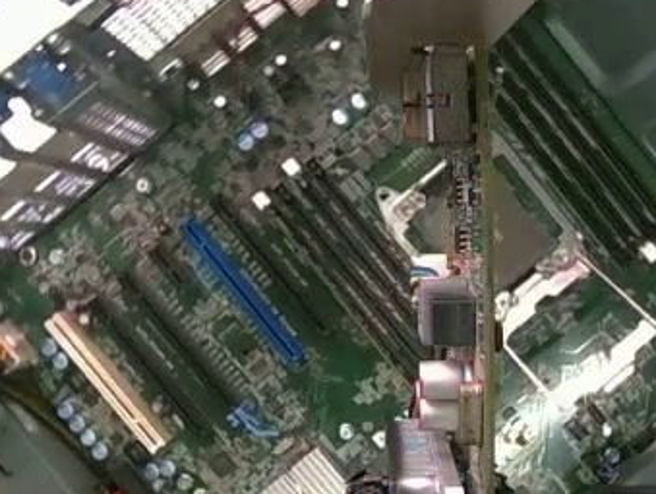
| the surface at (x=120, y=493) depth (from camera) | 379 millimeters. |
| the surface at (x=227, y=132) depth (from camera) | 400 millimeters. |
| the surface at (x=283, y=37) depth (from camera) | 396 millimeters. |
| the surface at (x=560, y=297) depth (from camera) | 381 millimeters. |
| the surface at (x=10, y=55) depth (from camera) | 252 millimeters. |
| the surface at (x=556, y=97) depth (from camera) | 387 millimeters. |
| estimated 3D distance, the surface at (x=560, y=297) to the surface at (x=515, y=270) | 26 millimeters. |
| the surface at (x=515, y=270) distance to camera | 387 millimeters. |
